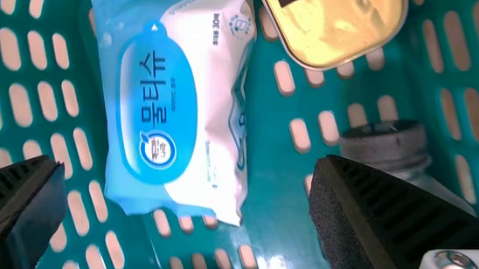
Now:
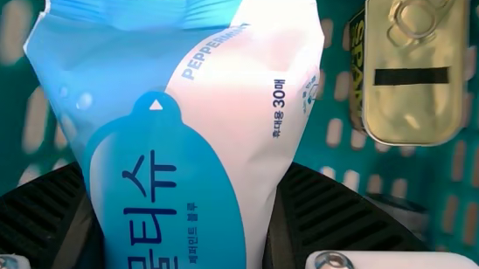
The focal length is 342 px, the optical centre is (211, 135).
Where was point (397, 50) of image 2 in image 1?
out of view
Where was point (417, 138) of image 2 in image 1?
[364, 42]
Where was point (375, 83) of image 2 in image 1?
[281, 3]
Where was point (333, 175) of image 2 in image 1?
[305, 126]
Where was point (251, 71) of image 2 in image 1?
moved
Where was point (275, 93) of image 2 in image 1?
moved
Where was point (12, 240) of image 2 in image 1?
on the gripper
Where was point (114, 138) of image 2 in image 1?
moved
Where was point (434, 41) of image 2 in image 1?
out of view
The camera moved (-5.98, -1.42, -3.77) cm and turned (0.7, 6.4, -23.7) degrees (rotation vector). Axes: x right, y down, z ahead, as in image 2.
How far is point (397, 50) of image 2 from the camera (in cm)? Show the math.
Match in image 1: out of view, so can't triangulate
Depth ≈ 20.0 cm
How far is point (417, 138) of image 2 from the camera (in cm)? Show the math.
Match in image 1: (364, 42)
Lens distortion: small
Corrected for the turn = (364, 42) rotated by (-0.7, -6.4, 23.7) degrees = (343, 109)
Disparity in x = 343 − 417 = -74 px
Pixels from centre = 343 − 211 = 132 px
Depth = (focal length × move right − pixels from centre × move ahead) ÷ disparity = (342 × (-5.98) − 132 × (-3.77)) ÷ (-74) = (-2045.16 − (-497.64)) ÷ (-74) = -1547.52 ÷ (-74) = 20.9 cm
